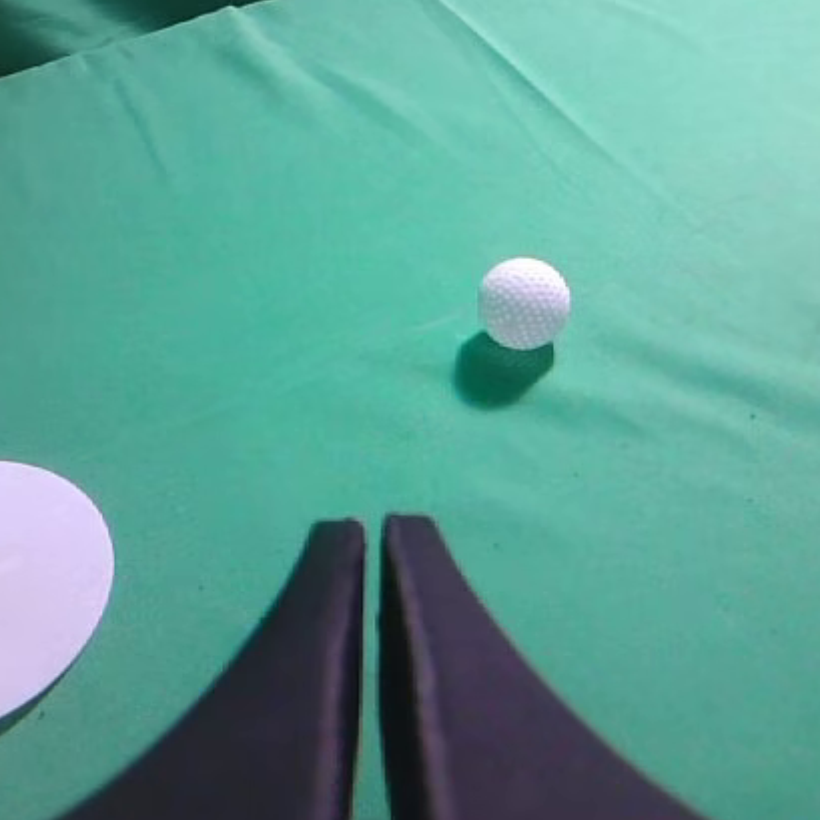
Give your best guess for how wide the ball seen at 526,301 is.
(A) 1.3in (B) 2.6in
A
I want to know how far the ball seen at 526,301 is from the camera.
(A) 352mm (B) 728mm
A
